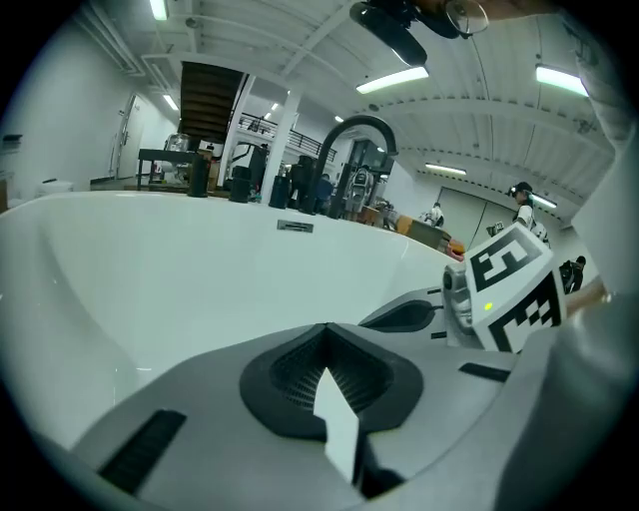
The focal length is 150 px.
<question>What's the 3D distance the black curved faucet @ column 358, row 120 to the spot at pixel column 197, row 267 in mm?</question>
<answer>~515 millimetres</answer>
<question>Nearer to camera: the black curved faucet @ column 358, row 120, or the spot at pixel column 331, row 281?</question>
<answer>The black curved faucet @ column 358, row 120 is the nearer one.</answer>
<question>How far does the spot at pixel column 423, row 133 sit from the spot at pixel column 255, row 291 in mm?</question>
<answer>Approximately 4355 millimetres.</answer>
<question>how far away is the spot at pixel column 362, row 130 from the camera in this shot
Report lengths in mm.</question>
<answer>3239 millimetres from the camera.</answer>
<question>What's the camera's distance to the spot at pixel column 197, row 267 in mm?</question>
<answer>That's 295 millimetres.</answer>
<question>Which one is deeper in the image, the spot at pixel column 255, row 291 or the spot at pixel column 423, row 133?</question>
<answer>The spot at pixel column 423, row 133 lies farther out.</answer>
